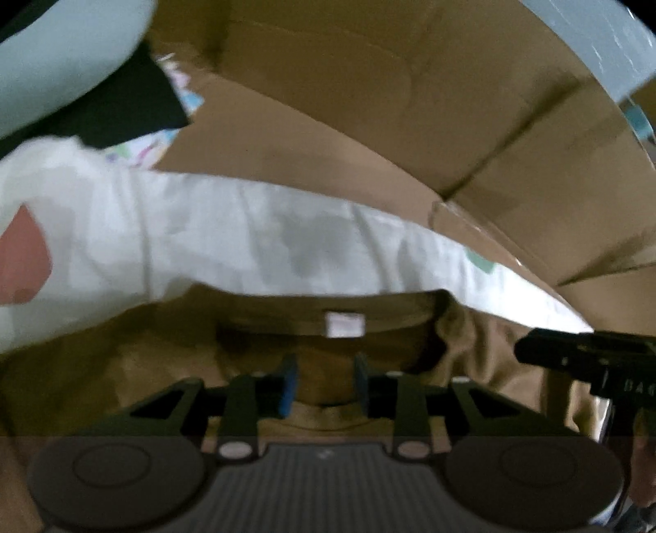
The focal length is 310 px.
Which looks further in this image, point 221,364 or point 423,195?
point 423,195

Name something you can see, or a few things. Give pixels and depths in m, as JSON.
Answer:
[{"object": "white patterned sheet", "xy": [246, 238], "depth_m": 0.208}]

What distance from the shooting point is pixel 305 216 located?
0.745 feet

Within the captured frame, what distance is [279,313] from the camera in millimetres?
198

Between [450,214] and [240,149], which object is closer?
[240,149]

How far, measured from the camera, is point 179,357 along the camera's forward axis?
0.556 feet

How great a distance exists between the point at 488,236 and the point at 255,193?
10.14 inches

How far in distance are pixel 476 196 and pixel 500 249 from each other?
0.074 m

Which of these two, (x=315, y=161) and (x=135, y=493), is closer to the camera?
(x=135, y=493)

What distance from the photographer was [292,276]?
0.213 metres

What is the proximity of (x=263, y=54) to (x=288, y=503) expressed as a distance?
0.337 metres

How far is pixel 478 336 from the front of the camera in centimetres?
24.5

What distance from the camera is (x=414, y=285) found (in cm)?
24.5

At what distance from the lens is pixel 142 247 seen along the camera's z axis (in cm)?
18.3

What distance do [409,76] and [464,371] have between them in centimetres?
25.7

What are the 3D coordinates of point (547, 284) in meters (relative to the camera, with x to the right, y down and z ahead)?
(0.293, -0.004, 0.329)

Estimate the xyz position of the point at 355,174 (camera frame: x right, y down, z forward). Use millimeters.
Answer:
(26, -108, 277)

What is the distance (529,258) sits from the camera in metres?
0.315
